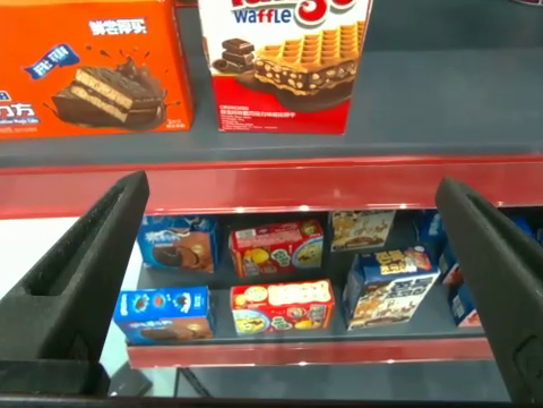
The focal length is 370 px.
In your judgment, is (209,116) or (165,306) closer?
(209,116)

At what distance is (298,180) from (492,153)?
0.153 m

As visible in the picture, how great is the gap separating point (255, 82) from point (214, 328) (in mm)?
445

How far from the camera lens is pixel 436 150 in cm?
28.3

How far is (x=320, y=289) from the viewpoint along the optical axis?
55.6 centimetres

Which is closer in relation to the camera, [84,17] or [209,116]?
[84,17]

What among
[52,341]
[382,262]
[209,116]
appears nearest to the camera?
[52,341]

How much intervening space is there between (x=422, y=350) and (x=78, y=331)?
2.054ft

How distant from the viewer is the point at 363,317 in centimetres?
57.5

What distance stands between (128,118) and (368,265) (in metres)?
0.365

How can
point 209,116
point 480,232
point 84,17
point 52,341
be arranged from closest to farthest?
point 52,341 < point 480,232 < point 84,17 < point 209,116

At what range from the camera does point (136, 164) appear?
11.02 inches

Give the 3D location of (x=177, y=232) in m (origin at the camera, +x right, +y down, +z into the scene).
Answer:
(-0.155, 0.047, 0.604)

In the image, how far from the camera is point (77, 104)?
0.270 m

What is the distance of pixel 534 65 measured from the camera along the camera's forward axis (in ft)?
1.165

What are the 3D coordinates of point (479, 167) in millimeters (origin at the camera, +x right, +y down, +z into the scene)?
(157, -28, 282)

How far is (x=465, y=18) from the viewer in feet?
1.363

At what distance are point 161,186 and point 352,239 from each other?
459mm

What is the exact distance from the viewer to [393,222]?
71.3 centimetres

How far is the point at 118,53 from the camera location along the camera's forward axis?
239mm

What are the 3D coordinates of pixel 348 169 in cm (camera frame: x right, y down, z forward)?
(5.9, -2.6, 27.9)

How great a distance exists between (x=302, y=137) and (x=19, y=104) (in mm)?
213

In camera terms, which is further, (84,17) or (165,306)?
(165,306)
